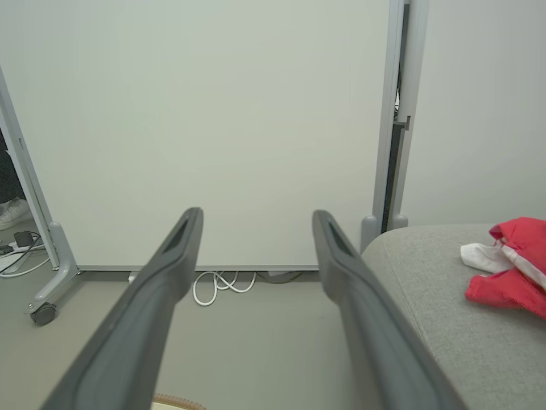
camera-to-spot at pixel (313, 291) distance	87.2 cm.
the spot at pixel (443, 299) or the spot at pixel (19, 306) in front	The spot at pixel (443, 299).
estimated depth of the spot at pixel (280, 72)	64.8 cm.
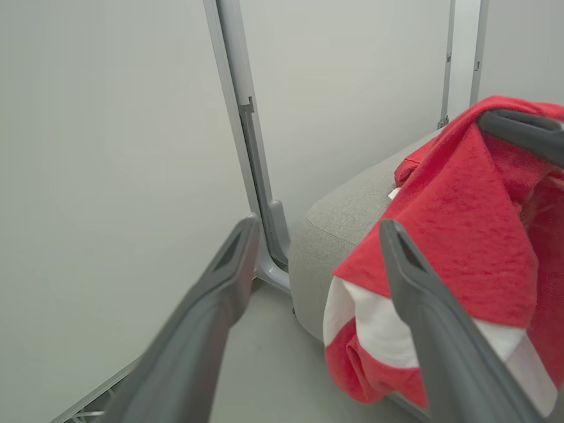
camera-to-spot at pixel (107, 64) distance	51.6 cm.
the spot at pixel (424, 181) or the spot at pixel (177, 37) in front	The spot at pixel (424, 181).
estimated depth of the spot at pixel (24, 105)	46.7 cm.
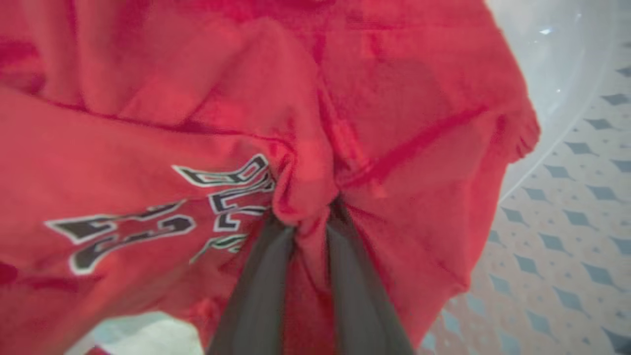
camera-to-spot at pixel (539, 28) distance	9.6 cm.
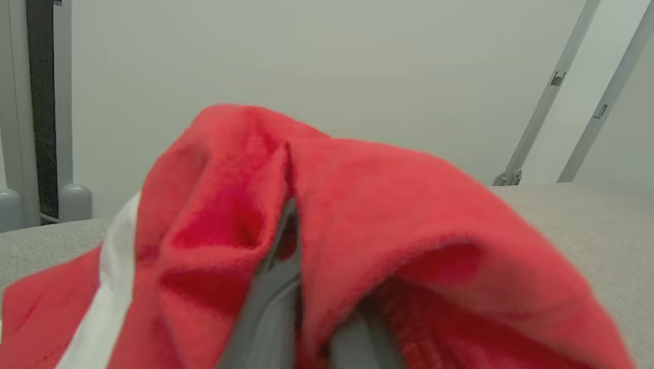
camera-to-spot at pixel (83, 133) distance	51.2 cm.
